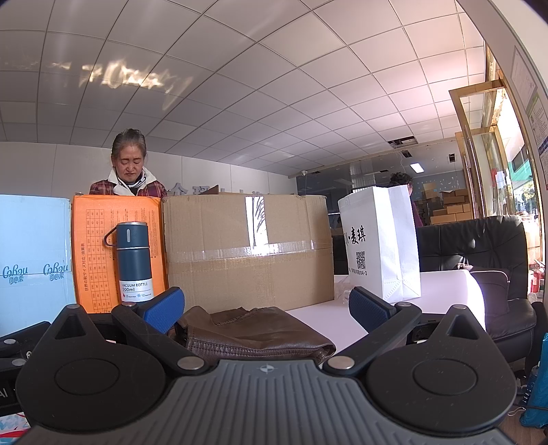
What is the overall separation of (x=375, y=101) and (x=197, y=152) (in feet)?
10.30

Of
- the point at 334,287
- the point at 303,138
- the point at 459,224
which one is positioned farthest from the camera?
the point at 303,138

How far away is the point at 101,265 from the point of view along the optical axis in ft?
1.41

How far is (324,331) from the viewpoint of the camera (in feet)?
1.41

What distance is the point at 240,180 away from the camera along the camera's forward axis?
543.2 centimetres

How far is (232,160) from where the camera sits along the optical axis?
5.09 meters

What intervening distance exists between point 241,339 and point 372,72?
119.80 inches

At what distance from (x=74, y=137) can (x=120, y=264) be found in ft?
12.78

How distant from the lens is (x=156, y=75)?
2.14m

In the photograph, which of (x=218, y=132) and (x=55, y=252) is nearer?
(x=55, y=252)

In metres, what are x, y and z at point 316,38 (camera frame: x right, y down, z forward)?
(0.473, -1.733, 1.832)

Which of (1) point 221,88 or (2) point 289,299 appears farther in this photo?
(1) point 221,88

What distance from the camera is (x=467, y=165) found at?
291.1 cm

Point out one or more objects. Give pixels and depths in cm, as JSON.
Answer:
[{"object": "white paper bag", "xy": [380, 246], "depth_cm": 52.0}]

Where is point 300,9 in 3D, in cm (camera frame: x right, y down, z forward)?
(28.1, -174.3, 146.5)

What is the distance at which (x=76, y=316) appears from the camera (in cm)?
7.1

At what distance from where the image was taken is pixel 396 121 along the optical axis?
3536 millimetres

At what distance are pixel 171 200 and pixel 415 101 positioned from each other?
147.13 inches
